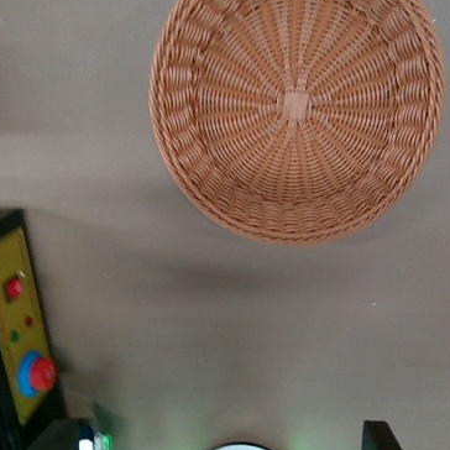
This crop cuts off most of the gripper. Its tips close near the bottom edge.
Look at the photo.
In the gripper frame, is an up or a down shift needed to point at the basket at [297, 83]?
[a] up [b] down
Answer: a
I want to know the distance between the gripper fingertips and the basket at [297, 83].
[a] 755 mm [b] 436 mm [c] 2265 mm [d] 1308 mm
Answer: b
